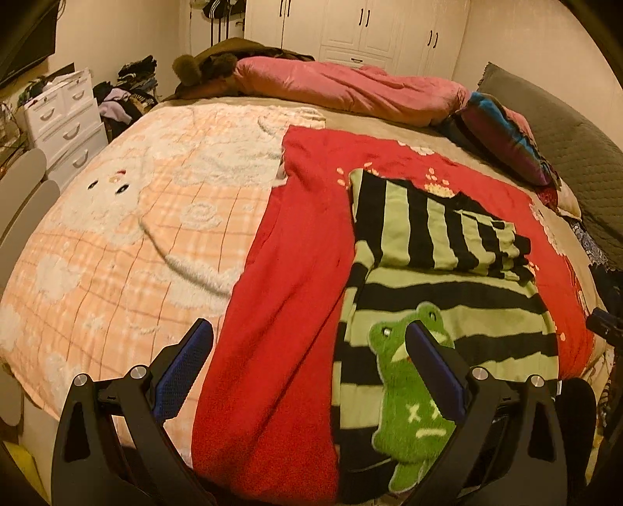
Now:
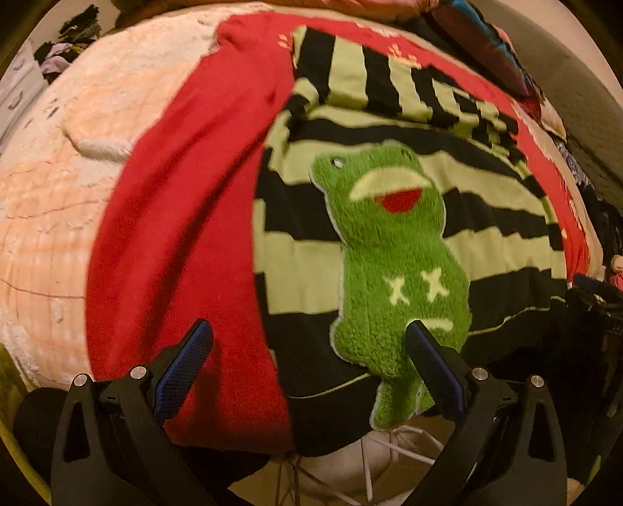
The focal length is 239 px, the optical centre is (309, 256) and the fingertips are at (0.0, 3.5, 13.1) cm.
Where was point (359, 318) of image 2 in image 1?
[389, 430]
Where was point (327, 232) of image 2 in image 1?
[375, 379]
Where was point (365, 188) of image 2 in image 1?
[402, 352]
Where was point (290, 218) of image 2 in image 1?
[355, 372]
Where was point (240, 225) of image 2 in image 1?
[323, 376]
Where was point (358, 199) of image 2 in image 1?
[397, 360]
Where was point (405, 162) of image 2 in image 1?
[430, 325]
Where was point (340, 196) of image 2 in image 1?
[386, 359]
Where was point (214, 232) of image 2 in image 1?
[305, 378]
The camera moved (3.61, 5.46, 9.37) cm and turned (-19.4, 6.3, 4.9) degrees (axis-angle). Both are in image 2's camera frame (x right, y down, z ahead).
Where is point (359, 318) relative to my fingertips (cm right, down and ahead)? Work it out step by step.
Same point in image 1: (389, 430)
Lens distortion: too large to triangulate
Estimated depth ≈ 12.1 cm
Right of the camera ≈ 2.6 cm
Down from the camera ≈ 3.3 cm
From the fingertips = (right, down, depth) − fingertips = (2.6, 3.3, 12.1) − (0.0, 3.5, 13.1) = (2.6, -0.2, -1.0) cm
Between the fingers? maybe
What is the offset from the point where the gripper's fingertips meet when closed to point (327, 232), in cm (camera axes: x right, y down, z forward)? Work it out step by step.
Same point in image 1: (375, 379)
Lens distortion: too large to triangulate
Estimated depth ≈ 14.3 cm
Right of the camera = (x − centre x) × depth / focal length = (327 − 309) × 14.3 / 239 = 1.1 cm
Down from the camera = (y − centre y) × depth / focal length = (232 − 256) × 14.3 / 239 = -1.4 cm
From the fingertips = (right, down, depth) − fingertips = (1.1, -1.4, 14.3) − (0.0, 3.5, 13.1) = (1.1, -4.9, 1.2) cm
Between the fingers? no
